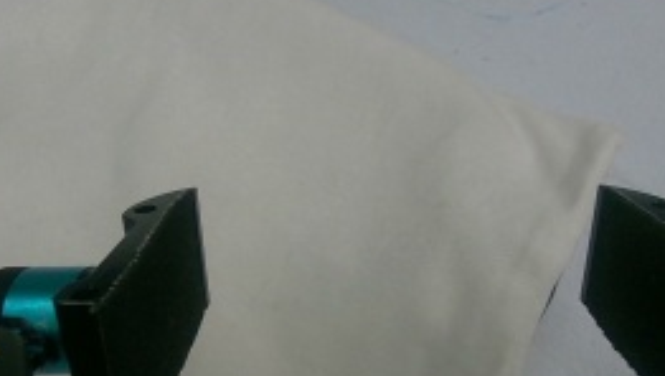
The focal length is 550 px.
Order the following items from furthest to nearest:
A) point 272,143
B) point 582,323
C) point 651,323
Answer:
1. point 272,143
2. point 582,323
3. point 651,323

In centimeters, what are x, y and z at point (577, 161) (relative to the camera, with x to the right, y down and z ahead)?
(8.8, -0.9, 19.8)

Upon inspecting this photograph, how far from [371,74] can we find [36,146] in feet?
0.421

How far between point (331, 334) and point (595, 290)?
0.077 m

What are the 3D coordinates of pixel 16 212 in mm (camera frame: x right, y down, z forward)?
(-104, 8, 181)

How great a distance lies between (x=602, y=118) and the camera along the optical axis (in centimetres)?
21.1

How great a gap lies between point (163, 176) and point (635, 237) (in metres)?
0.149

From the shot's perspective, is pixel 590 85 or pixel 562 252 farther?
pixel 590 85

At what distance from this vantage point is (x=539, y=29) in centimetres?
24.2

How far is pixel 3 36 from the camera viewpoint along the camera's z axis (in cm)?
24.2

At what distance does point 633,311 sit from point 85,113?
7.59 inches

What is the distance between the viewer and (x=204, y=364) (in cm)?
15.3

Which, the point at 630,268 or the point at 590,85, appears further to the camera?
the point at 590,85

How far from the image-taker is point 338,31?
0.240 metres

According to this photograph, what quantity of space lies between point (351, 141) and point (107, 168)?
0.283 feet

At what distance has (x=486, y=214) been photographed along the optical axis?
18.4cm

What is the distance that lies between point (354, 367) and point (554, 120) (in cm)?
12.3

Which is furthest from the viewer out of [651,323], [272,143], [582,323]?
[272,143]

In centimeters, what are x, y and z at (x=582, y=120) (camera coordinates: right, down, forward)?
(9.5, -2.5, 21.0)

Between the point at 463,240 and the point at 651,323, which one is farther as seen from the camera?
the point at 463,240

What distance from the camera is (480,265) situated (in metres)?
0.172

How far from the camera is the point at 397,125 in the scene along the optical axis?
20.9 cm

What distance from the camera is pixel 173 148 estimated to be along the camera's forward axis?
20.0cm
